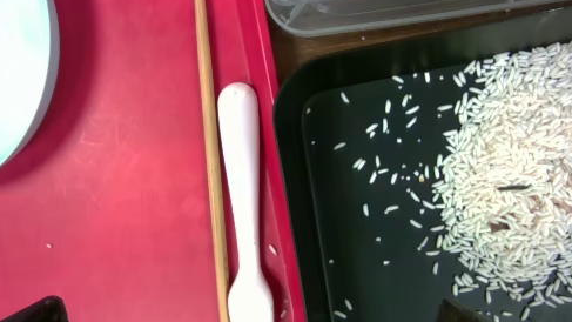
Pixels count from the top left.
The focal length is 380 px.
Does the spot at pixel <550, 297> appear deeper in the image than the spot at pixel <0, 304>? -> No.
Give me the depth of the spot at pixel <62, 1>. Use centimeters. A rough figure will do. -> That's 22 cm.
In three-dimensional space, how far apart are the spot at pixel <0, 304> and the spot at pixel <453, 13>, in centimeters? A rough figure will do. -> Estimated: 32 cm.
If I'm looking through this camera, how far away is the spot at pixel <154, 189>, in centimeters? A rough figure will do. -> It's about 22 cm away.
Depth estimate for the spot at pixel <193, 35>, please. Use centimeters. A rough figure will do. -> That's 21 cm.
